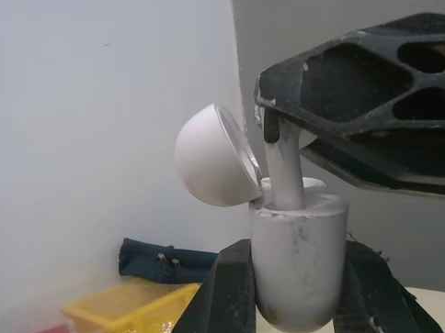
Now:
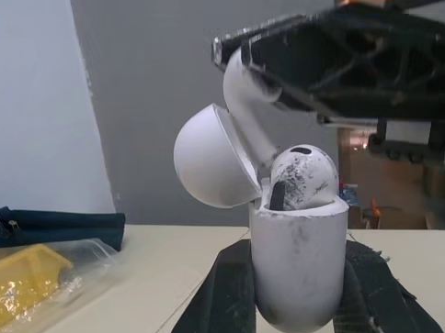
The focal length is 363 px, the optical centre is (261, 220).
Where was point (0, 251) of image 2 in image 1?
[163, 287]
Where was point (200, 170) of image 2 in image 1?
moved
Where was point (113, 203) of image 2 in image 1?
hidden
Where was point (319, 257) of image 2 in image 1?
moved
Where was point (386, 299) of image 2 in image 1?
on the gripper
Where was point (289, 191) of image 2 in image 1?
moved
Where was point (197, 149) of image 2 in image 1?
moved
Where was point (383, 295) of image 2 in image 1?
on the gripper
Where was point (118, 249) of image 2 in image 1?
hidden
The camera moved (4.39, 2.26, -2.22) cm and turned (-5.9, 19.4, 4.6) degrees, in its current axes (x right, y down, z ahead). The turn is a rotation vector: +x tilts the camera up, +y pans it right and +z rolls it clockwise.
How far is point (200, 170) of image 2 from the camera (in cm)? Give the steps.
In image 1: it moved, so can't triangulate
Depth ≈ 7.4 cm
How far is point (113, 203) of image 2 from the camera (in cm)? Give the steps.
In image 1: hidden, so can't triangulate
Depth ≈ 89.9 cm
